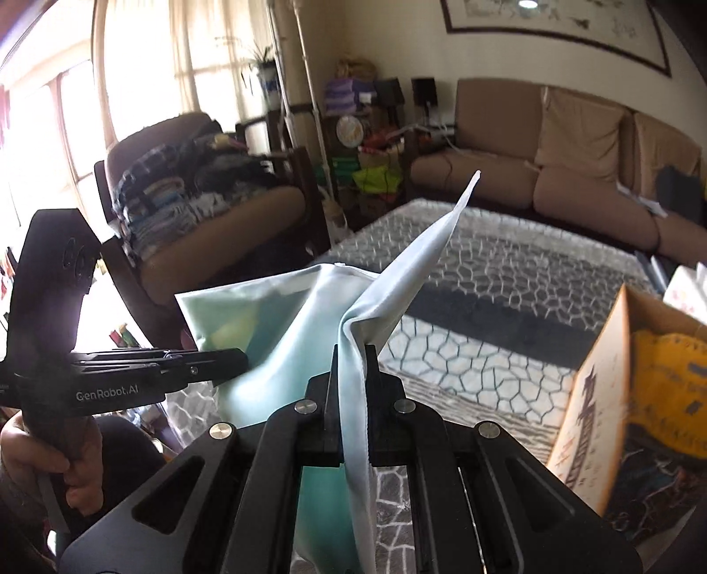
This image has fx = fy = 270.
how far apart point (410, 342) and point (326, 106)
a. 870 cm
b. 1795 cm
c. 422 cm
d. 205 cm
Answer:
d. 205 cm
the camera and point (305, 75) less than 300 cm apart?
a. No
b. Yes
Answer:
b. Yes
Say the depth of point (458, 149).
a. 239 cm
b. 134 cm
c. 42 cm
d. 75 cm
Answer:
b. 134 cm
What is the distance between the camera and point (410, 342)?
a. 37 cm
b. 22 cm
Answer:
a. 37 cm
